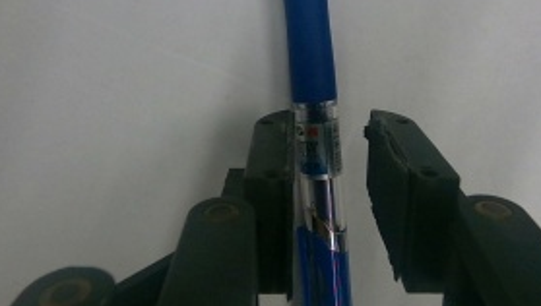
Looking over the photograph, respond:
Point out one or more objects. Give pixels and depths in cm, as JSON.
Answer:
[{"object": "pen", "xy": [311, 130], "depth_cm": 9.3}]

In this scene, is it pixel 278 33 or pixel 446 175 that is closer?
pixel 446 175

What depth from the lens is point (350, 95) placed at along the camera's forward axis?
4.76 inches

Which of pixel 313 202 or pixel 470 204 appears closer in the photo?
pixel 470 204

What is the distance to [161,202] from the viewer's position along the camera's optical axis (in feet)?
0.389

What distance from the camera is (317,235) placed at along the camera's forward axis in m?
0.099

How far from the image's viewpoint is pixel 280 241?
76 mm

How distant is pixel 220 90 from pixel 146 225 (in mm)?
42

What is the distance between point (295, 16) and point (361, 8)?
35 mm

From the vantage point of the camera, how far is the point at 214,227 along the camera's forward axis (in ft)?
0.225

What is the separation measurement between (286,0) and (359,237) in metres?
0.075

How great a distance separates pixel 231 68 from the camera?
0.113 metres

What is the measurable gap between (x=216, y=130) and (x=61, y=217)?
0.046 m

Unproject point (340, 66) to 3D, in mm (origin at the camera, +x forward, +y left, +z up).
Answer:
(118, -20, 25)

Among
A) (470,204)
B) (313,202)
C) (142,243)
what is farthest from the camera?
(142,243)

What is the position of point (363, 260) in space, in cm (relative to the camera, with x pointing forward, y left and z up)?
(13.4, -2.9, -3.4)

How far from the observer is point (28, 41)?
0.103 m

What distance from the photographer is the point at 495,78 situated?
128 mm
